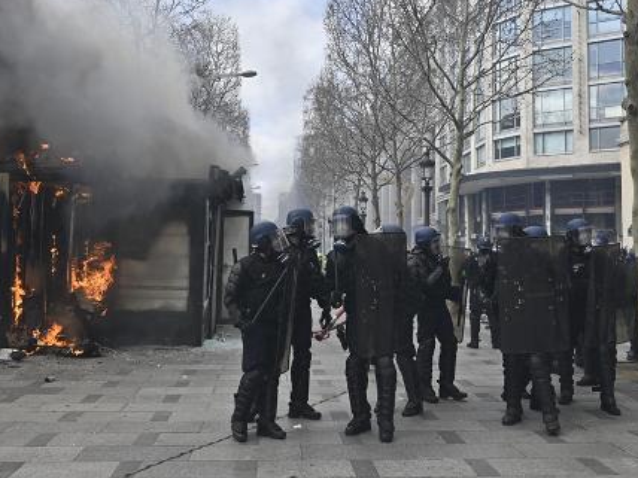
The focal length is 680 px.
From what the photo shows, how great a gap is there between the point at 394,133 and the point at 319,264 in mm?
17687

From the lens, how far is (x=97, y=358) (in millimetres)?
9198

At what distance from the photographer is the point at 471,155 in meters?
52.6

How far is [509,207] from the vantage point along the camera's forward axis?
50.0 metres

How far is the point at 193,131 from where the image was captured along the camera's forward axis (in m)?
11.5

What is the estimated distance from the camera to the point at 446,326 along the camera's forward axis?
6.75 meters

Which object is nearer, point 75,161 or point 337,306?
point 337,306

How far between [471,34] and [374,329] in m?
16.2

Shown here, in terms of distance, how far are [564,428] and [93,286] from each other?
6.65m

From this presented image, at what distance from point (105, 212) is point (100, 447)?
17.6 ft

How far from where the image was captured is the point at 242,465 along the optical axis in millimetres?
4597

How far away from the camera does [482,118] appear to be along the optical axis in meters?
50.1

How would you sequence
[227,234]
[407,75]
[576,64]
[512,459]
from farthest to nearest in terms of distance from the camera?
1. [576,64]
2. [407,75]
3. [227,234]
4. [512,459]

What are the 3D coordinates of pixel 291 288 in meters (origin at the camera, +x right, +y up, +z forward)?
(-0.23, -0.40, 5.56)

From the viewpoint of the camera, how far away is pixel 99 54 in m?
9.64

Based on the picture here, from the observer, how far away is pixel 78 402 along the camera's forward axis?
6.45 metres

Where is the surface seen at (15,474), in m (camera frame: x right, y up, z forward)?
(-1.92, -1.49, 4.34)

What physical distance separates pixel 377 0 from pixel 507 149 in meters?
29.6

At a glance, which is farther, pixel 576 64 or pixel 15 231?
pixel 576 64

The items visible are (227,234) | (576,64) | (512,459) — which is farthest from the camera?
(576,64)

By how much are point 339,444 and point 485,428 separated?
1330 mm

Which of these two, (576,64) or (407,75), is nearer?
(407,75)

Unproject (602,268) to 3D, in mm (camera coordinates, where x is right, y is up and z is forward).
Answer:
(2614, -270, 6411)
